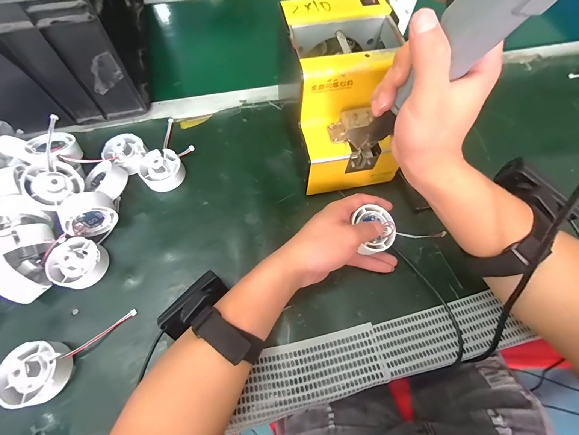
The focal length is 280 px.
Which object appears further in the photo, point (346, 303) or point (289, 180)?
point (289, 180)

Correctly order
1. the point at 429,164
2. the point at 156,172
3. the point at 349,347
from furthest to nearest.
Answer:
the point at 156,172 → the point at 349,347 → the point at 429,164

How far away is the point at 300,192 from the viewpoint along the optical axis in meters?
0.382

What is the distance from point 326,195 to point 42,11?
14.60 inches

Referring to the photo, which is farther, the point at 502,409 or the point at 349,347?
the point at 502,409

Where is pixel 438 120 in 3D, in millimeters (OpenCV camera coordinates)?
(104, -68, 197)

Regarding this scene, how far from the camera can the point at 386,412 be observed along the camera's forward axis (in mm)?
432

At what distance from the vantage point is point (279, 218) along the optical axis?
36.1 centimetres

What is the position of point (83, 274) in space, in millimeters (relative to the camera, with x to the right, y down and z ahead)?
(-231, 64, 314)

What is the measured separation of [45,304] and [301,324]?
0.955 ft

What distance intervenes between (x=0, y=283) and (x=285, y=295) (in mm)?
280

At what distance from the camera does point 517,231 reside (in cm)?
23.5

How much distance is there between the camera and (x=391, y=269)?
32.3cm

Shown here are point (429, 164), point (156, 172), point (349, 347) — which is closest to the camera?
point (429, 164)

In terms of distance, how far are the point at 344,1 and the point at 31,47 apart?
36.0 centimetres

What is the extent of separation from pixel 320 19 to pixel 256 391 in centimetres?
39.9

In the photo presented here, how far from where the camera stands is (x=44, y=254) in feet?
1.051

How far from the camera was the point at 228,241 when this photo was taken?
336 millimetres

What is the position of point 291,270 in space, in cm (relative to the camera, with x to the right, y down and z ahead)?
(0.2, 5.0, 26.5)

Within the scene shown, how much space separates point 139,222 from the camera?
1.198 feet

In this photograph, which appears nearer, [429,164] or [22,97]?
[429,164]

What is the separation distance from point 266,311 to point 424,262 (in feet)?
0.691

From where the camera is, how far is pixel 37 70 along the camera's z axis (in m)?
0.344
